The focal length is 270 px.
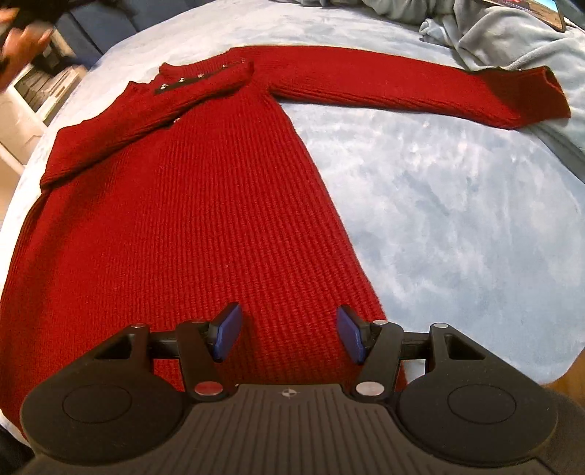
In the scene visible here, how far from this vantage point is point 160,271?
0.209 metres

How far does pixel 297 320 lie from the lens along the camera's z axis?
0.565 feet

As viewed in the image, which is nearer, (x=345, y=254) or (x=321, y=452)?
(x=321, y=452)

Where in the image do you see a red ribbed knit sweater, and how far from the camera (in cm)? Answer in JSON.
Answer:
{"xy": [204, 204], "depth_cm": 23.3}

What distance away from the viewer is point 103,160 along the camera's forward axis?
12.56 inches

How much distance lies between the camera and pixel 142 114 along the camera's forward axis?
12.82 inches

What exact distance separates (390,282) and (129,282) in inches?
8.54

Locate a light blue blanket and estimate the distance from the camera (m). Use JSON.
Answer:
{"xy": [457, 204], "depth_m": 0.204}

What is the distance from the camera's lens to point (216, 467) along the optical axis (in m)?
0.034

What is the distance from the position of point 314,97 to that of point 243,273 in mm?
221

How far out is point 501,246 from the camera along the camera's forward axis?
18.0cm

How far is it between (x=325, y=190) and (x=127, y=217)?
7.98 inches

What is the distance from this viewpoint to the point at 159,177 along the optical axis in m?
0.262

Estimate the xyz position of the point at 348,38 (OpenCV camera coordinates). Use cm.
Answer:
(10.4, -37.7, 38.2)

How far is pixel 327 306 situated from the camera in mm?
174

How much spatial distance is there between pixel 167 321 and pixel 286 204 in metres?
0.131

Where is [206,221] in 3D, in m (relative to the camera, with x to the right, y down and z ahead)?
(-0.072, -0.020, 0.223)

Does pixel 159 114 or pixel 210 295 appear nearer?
pixel 210 295

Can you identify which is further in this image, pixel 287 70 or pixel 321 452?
pixel 287 70
